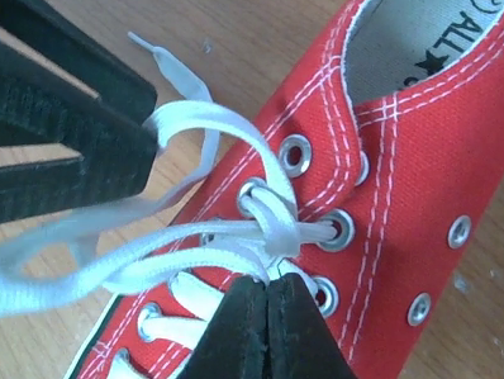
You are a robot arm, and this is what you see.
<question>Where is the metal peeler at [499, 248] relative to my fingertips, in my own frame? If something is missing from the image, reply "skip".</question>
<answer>skip</answer>
